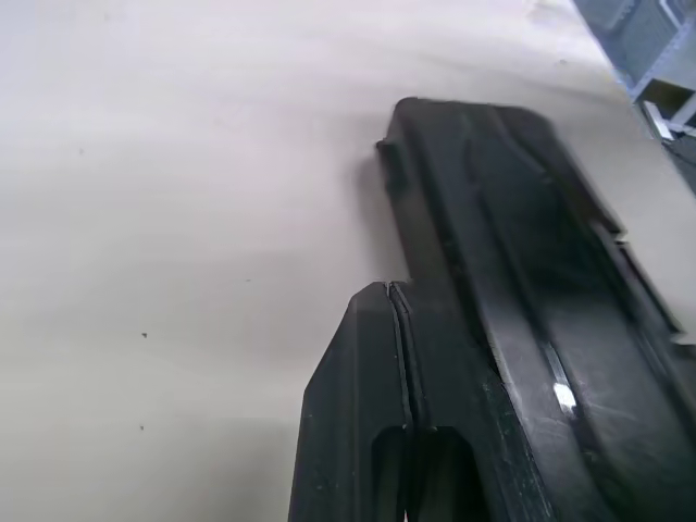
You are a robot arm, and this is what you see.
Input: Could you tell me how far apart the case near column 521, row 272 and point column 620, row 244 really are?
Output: 5.1 centimetres
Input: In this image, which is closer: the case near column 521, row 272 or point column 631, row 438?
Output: Point column 631, row 438
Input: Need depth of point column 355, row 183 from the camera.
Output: 17.8 centimetres
